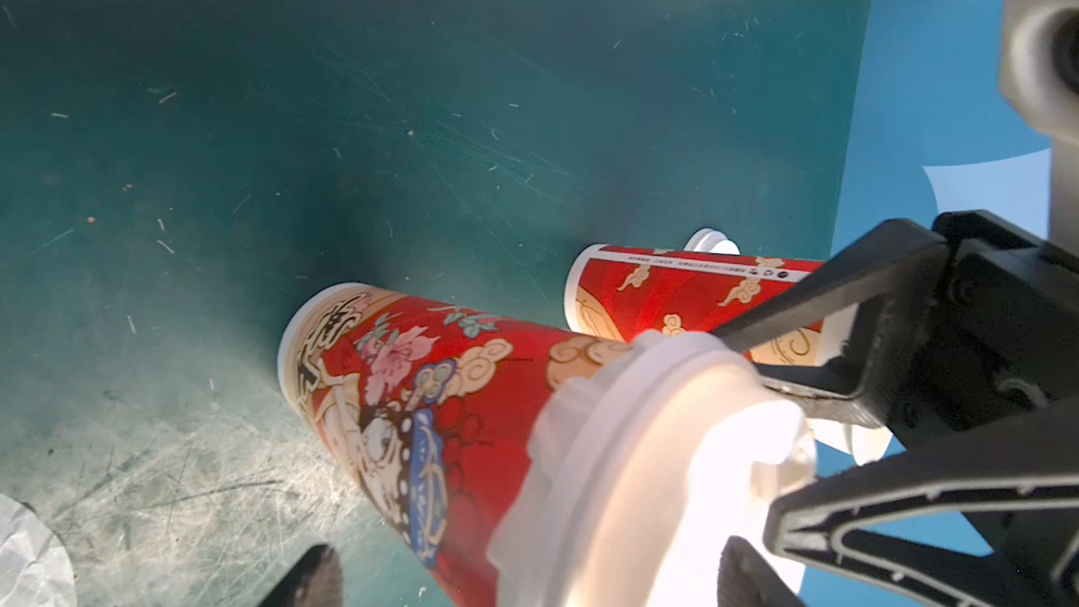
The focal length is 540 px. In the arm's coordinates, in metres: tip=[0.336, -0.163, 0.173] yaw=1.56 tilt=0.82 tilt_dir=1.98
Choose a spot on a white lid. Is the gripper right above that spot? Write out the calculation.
White lid: pixel (644, 471)
Going straight down, the gripper lands at: (529, 546)
Offset right in the image ≈ 0.020 m
Offset up in the image ≈ 0.009 m
Image right, in the arm's axes = (cos(yaw), sin(yaw)) = (cos(1.56), sin(1.56)) = (0.011, 1.000)
Image up, in the arm's axes = (-sin(yaw), cos(yaw)) = (-1.000, 0.011)
Move = offset right * image right + offset up * image up = 0.020 * (0.011, 1.000) + 0.009 * (-1.000, 0.011) = (-0.009, 0.020) m
New position = tip + move = (0.336, -0.163) + (-0.009, 0.020) = (0.327, -0.143) m
Distance to move = sqrt((-0.009)^2 + 0.020^2) = 0.022 m
Lined up (within 0.02 m)? 0.022 >= 0.02, so no
